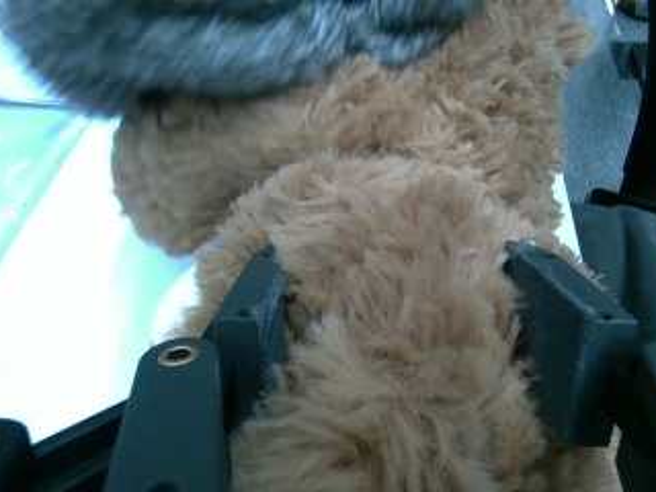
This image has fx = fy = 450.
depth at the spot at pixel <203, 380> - 0.064m
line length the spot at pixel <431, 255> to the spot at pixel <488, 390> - 0.029m
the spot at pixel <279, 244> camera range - 0.100m
